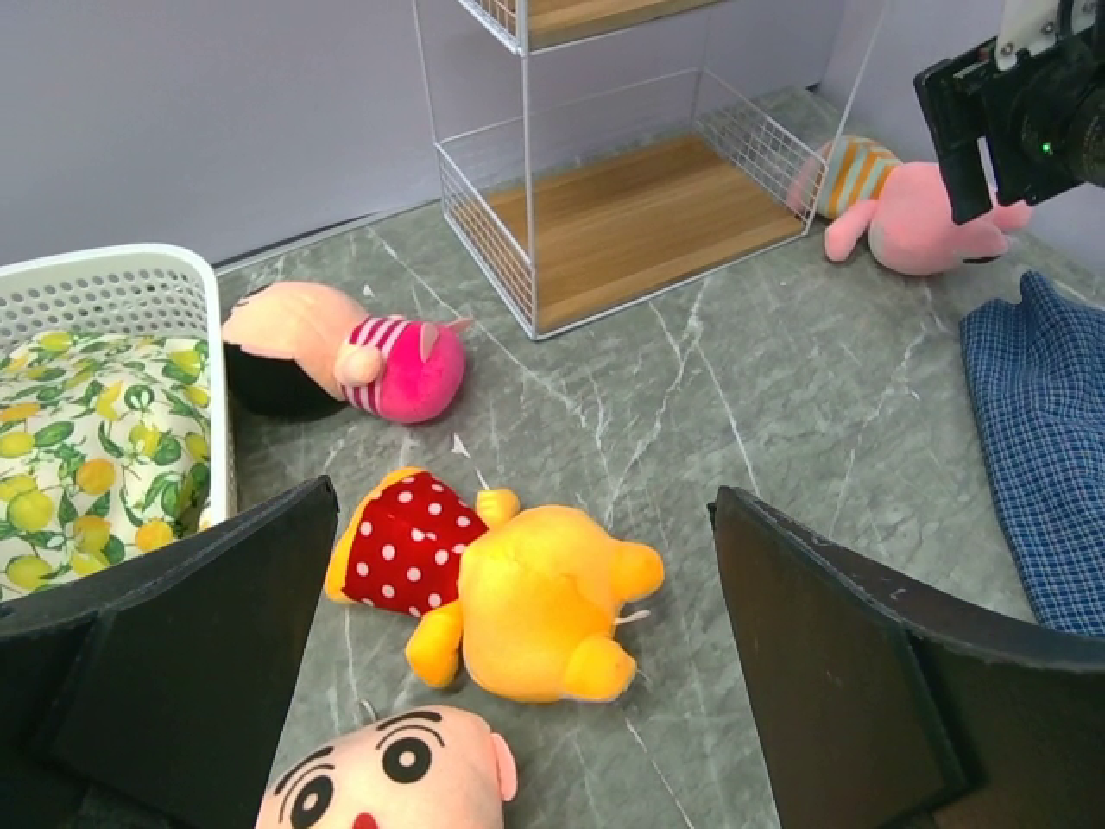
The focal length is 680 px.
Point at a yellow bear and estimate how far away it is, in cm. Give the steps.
Location: (546, 582)
Endpoints: (510, 698), (565, 509)
Size in the image = √((565 − 510)² + (698 − 509)²) = 197 px
Physical size ≈ 10.8 cm
Distance = focal length × physical size / size in the image = 680 × 10.8 / 197 = 37.3 cm
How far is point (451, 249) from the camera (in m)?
0.649
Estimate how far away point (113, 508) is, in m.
0.415
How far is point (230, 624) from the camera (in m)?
0.102
